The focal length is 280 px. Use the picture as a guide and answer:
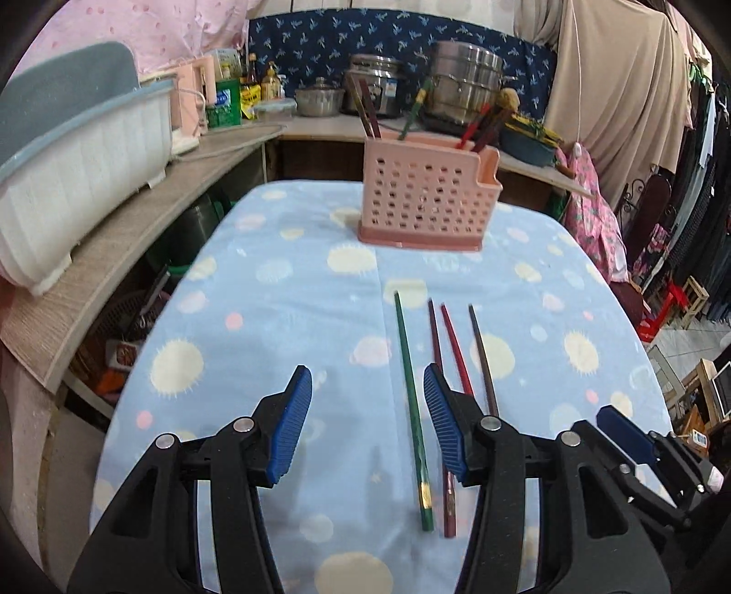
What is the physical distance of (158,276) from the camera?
1.650 feet

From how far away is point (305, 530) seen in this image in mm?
144

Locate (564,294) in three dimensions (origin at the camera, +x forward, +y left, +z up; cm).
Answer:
(34.0, -29.3, 0.3)

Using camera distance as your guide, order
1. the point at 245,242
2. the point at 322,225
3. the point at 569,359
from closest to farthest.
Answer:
the point at 569,359
the point at 245,242
the point at 322,225

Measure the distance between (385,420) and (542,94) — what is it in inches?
55.94

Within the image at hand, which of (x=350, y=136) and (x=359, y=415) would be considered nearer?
(x=359, y=415)

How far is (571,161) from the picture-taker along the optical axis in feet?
2.951

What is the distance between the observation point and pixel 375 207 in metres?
0.345

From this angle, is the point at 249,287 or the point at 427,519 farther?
the point at 249,287

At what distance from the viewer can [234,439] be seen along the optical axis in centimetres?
6.8

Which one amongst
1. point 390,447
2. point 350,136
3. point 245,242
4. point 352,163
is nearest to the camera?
point 390,447

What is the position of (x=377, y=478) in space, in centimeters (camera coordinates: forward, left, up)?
(17.8, -0.8, -13.6)

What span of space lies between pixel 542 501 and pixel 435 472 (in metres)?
0.147

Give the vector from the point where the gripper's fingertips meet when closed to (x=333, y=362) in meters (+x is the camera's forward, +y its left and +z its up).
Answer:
(0.117, 0.030, -0.024)

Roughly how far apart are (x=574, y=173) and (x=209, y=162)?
1177 millimetres

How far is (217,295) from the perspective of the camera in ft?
0.947

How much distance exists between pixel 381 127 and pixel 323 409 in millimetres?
863

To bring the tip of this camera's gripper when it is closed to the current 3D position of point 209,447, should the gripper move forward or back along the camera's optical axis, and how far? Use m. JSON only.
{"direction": "back", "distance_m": 0.062}

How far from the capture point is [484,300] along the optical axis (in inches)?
12.42

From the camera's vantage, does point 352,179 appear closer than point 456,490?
No

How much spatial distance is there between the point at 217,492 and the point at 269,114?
1.016m

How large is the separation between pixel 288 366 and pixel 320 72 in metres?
1.334

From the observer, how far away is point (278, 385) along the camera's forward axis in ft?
0.742

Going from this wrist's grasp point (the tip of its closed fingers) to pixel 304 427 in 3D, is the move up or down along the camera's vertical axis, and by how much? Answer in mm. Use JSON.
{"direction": "down", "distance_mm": 70}

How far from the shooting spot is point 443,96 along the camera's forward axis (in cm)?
76.4

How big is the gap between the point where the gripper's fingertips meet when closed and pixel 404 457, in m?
0.112

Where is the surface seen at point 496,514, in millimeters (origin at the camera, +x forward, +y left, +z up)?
(42, -28, -47)
